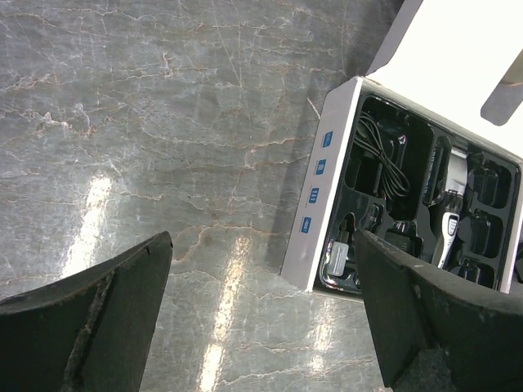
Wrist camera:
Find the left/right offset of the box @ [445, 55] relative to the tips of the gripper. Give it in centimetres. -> right by 16.9 centimetres
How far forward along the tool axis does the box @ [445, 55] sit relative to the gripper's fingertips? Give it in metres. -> about 0.208 metres
